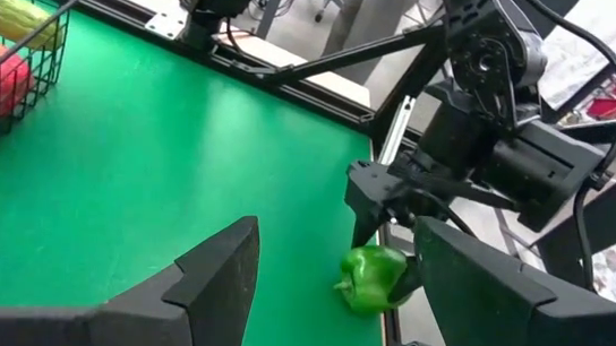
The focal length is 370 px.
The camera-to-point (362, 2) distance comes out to seventy-four inches.
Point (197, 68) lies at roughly twenty-four inches from the camera.
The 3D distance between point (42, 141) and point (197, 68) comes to eleven inches.
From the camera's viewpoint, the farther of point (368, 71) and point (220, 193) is point (368, 71).
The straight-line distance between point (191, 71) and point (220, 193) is ten inches.
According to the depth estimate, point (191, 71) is twenty-four inches from the camera.
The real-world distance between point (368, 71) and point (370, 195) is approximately seventy-nine inches.
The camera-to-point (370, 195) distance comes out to thirteen inches.
